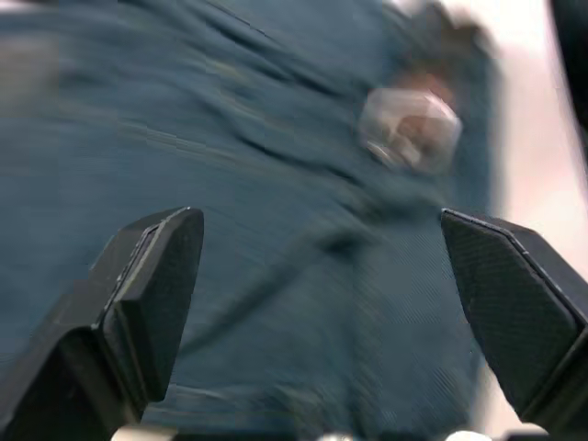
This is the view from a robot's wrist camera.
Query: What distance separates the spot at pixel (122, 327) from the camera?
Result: 6.0 centimetres
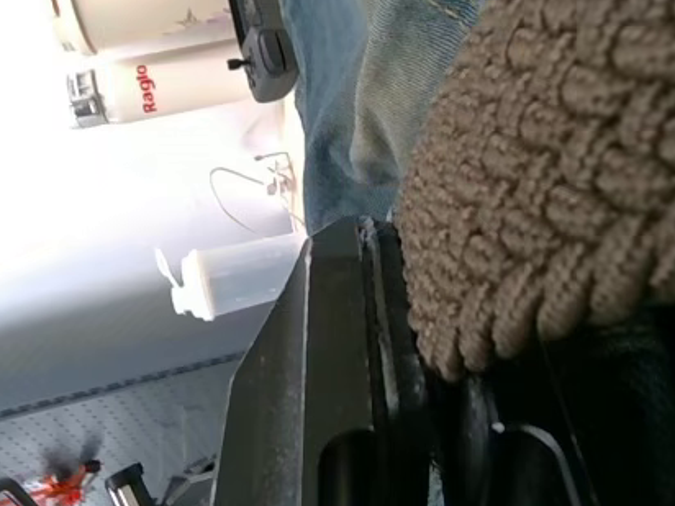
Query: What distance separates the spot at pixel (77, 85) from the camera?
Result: 62.6 centimetres
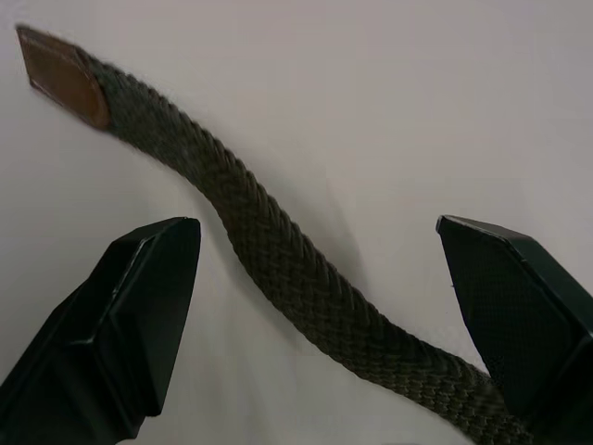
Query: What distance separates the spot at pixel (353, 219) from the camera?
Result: 14.0 centimetres
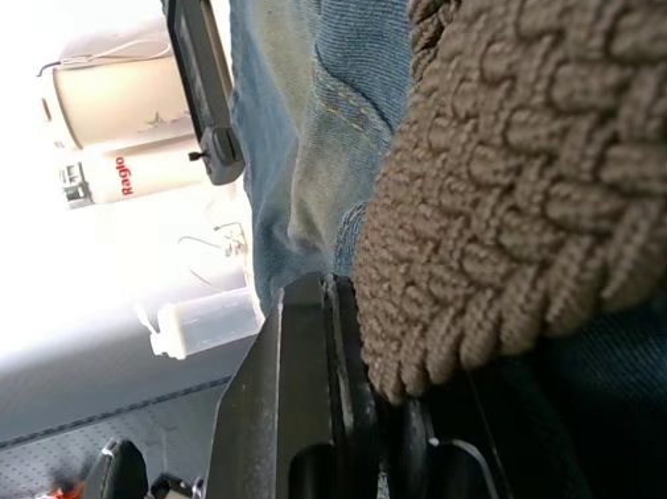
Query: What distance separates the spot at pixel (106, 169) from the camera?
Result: 62.8 centimetres
